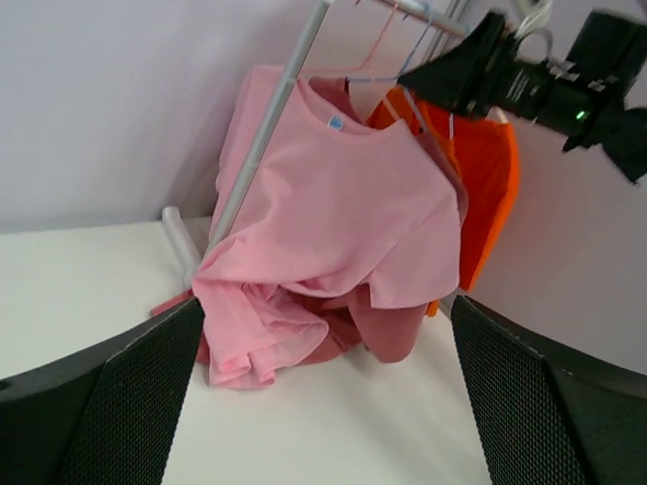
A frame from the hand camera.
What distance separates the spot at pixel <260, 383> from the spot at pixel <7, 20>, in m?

about 0.560m

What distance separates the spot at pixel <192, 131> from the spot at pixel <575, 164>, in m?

about 0.710m

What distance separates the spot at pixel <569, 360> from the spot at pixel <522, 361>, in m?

about 0.010m

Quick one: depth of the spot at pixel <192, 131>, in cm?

about 76.3cm

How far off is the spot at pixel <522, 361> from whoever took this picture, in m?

about 0.094m

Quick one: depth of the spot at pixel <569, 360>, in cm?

about 8.7cm

